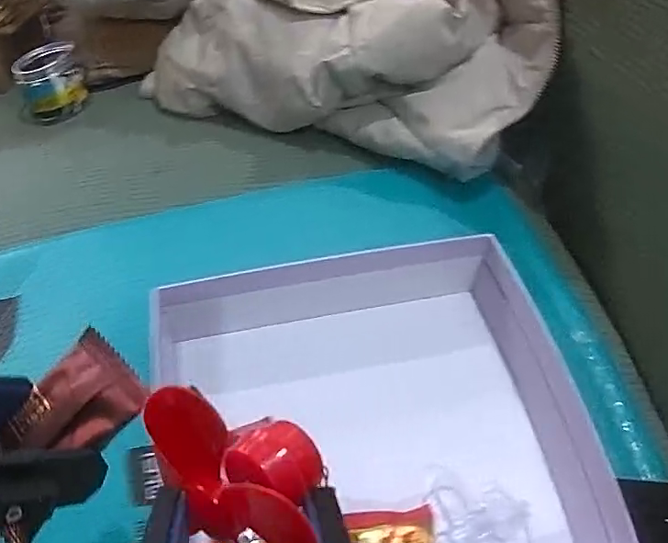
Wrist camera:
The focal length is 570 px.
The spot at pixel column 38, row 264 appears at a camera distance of 0.424 m.
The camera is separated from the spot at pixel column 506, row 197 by 0.488 m.
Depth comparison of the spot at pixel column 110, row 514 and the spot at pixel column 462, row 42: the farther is the spot at pixel column 462, row 42.
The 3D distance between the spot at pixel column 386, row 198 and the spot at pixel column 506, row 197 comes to 0.111 m.
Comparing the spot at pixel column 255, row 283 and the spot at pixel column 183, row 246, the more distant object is the spot at pixel column 183, row 246.
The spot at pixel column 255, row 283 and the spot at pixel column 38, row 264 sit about 0.214 m from each other.
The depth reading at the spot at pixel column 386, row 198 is 0.474 m.
